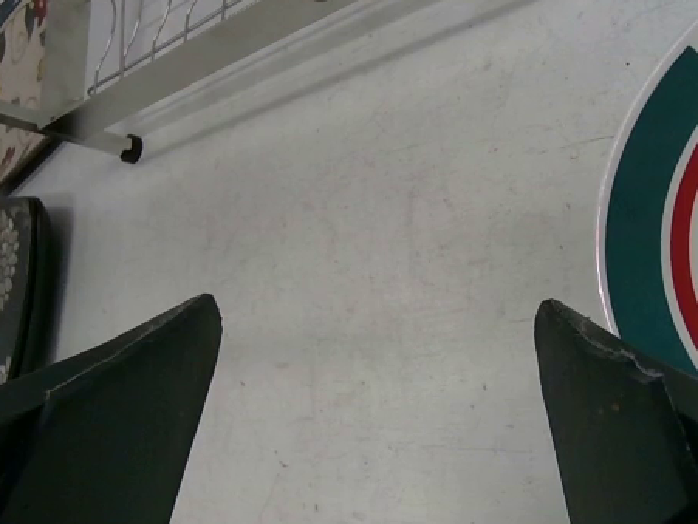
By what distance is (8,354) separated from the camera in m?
0.545

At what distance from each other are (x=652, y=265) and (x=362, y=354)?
154mm

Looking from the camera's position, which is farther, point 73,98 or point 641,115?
point 73,98

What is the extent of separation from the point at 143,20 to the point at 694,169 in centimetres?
47.4

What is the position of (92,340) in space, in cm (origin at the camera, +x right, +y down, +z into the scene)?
(-20.9, 6.4, 51.5)

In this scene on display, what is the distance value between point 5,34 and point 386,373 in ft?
2.204

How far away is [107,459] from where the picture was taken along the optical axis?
0.099m

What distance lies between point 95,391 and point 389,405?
0.711 ft

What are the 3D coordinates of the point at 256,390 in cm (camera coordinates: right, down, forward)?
(-5.4, 7.6, 36.7)

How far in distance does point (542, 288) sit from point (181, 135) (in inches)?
12.33

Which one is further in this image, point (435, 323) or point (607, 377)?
point (435, 323)

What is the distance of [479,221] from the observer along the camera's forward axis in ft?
0.901

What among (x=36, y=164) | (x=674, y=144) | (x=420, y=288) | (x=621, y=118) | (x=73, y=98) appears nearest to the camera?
(x=674, y=144)

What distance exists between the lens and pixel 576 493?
0.114 meters

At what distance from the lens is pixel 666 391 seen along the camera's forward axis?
0.085m

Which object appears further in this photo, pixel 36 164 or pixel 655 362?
pixel 36 164

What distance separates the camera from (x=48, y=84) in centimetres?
44.7

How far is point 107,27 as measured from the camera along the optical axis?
564 millimetres

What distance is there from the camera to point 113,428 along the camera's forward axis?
0.101m

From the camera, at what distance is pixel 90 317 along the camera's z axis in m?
0.520

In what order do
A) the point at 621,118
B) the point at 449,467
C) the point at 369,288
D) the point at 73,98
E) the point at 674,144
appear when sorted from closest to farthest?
the point at 674,144
the point at 621,118
the point at 449,467
the point at 369,288
the point at 73,98

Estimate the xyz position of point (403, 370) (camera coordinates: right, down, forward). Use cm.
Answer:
(2.7, 5.2, 29.5)

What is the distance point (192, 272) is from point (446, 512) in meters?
0.242
